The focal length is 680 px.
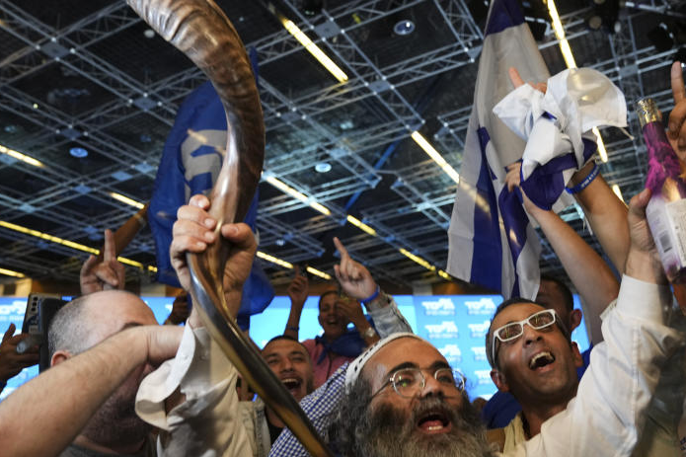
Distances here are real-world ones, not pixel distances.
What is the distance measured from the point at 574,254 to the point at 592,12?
237 inches

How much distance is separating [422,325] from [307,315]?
2.39 metres

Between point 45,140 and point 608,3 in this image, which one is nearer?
point 608,3

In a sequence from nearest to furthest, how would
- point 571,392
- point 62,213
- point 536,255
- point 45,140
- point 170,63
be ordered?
1. point 571,392
2. point 536,255
3. point 170,63
4. point 45,140
5. point 62,213

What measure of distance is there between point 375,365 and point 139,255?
13.4 m

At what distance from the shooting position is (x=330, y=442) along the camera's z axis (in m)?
1.89

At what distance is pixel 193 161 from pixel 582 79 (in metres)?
1.81

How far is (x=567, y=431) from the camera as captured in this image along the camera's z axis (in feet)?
4.95

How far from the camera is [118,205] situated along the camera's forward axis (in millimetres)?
11971

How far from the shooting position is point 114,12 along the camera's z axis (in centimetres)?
758

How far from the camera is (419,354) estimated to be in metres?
1.72

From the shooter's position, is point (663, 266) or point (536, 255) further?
point (536, 255)

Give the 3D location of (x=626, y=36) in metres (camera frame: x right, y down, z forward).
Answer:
(3.46, -2.35, 8.26)

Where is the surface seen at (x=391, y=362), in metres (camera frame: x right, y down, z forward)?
(0.12, 0.34, 1.72)

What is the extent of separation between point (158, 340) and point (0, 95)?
875cm

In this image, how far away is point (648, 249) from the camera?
1.31 meters

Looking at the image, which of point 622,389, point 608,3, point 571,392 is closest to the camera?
point 622,389

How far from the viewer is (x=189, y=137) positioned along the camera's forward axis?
3.12 m

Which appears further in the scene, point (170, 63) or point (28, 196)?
point (28, 196)

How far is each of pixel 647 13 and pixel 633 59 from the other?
2.31ft

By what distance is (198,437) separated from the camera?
1200 mm

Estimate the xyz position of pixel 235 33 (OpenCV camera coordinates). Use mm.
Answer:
(-173, -316, 1121)

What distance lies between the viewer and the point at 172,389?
1193mm
